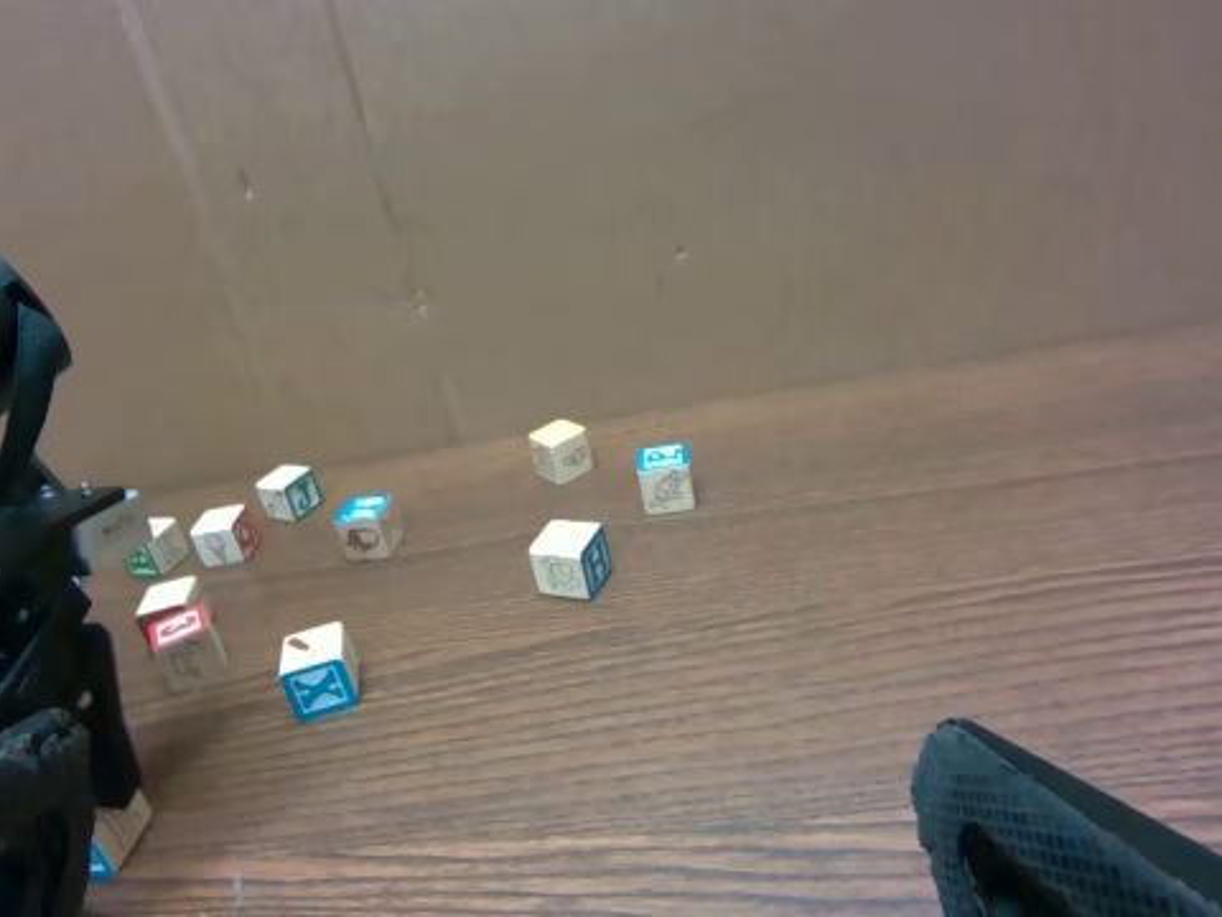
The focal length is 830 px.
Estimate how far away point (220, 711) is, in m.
0.421
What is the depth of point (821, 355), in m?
0.593
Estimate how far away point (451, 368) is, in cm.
63.4
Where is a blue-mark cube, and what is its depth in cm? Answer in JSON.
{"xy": [316, 650], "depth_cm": 39.7}
